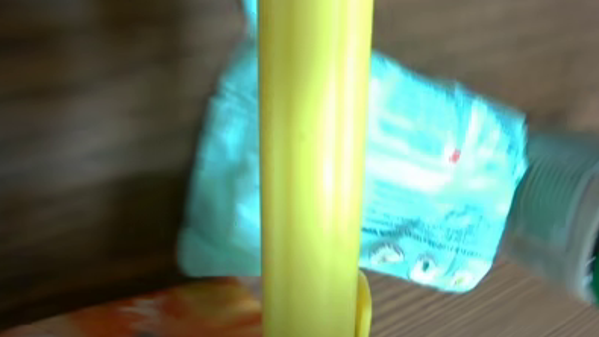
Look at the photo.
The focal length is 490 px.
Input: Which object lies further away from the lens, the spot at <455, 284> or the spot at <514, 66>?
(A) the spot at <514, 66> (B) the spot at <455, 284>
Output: A
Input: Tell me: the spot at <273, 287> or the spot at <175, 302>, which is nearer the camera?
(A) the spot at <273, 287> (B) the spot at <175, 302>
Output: A
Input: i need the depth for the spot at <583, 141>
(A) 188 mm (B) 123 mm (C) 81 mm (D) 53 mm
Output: A
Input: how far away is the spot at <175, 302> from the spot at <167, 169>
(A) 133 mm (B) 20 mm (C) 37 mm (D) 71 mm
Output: C
